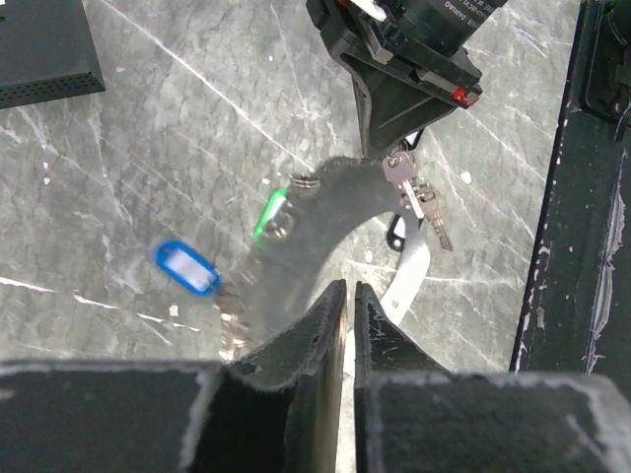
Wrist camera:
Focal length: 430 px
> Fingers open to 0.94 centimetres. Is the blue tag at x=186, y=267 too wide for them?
Yes.
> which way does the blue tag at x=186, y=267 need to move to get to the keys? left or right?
right
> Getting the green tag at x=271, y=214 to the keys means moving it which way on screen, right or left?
right
